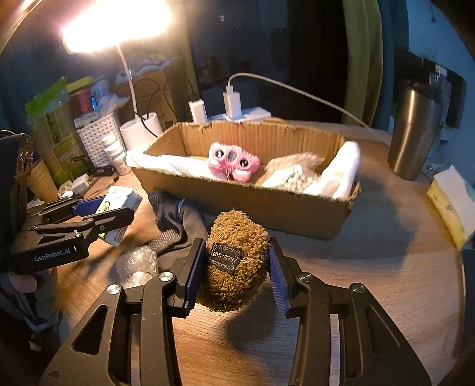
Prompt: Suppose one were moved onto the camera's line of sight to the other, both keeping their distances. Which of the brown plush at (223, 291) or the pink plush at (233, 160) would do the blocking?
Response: the brown plush

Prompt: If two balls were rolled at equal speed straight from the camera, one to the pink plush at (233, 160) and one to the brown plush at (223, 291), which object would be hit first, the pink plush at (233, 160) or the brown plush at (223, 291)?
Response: the brown plush

